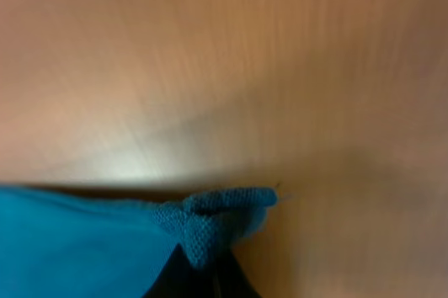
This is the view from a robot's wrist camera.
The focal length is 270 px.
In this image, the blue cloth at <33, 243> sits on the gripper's left.
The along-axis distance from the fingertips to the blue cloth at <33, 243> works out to eighty-six millimetres.
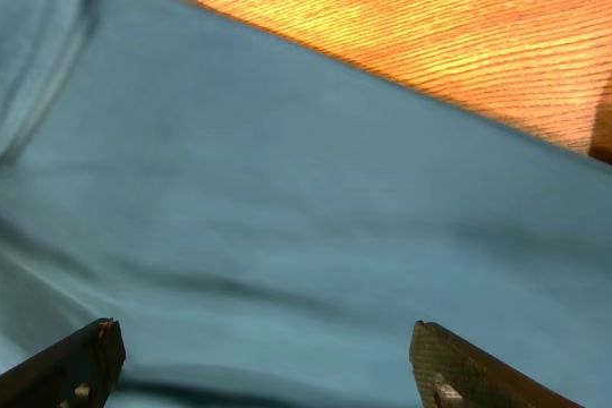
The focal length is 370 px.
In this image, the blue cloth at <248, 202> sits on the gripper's left.
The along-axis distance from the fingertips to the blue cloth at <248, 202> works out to one hundred forty-nine millimetres.
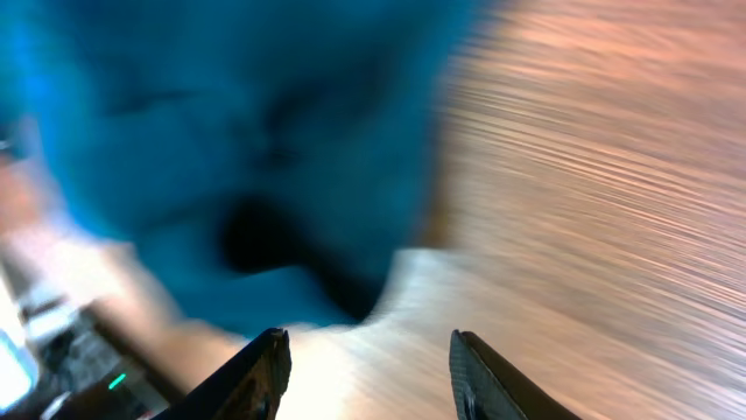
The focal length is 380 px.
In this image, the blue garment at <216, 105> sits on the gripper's left.
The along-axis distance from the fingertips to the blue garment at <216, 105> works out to one hundred nineteen millimetres.
